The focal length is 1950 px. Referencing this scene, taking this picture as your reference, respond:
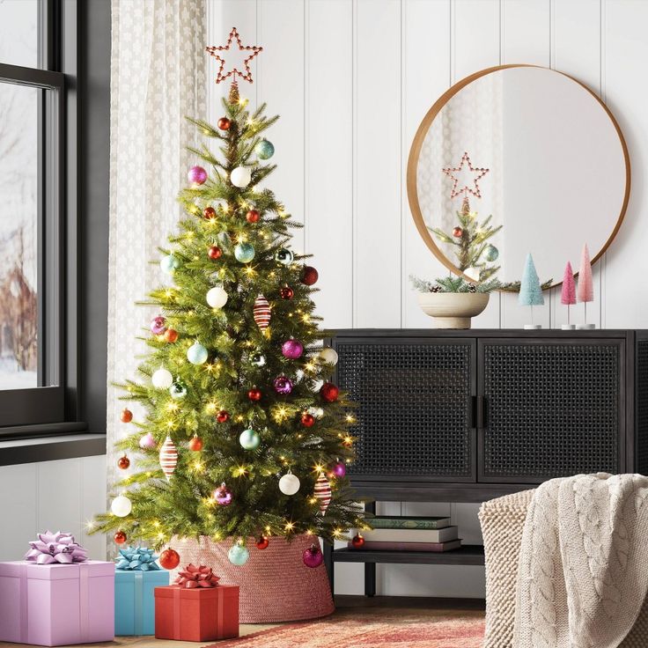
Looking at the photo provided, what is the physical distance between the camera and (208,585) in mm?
5593

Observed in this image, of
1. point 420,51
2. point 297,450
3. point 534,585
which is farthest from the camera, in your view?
point 420,51

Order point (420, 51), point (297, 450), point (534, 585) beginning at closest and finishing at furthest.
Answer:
1. point (534, 585)
2. point (297, 450)
3. point (420, 51)

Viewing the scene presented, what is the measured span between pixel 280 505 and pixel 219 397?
1.27 feet

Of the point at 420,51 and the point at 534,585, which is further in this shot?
the point at 420,51

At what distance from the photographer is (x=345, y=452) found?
6040 mm

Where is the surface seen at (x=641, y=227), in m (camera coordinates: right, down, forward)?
(1.08, -0.33, 6.62)

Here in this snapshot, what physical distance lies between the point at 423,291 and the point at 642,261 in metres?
0.75

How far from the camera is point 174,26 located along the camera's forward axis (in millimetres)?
6861

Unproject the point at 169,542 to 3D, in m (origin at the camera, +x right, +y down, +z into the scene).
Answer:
(-0.47, 0.67, 5.95)

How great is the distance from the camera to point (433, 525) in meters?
6.42

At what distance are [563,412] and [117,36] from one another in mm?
2035

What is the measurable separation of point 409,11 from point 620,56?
0.85 m

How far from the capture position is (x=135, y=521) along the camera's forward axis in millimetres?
5896

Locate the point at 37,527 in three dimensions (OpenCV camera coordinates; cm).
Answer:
(-92, 65, 627)

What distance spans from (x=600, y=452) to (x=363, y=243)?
1.51m

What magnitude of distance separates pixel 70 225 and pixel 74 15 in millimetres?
755

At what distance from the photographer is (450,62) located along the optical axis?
7020 mm

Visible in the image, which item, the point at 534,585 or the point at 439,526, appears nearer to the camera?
the point at 534,585

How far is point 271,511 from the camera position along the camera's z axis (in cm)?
583

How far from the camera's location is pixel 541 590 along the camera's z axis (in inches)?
156

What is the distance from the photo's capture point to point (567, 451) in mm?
6055
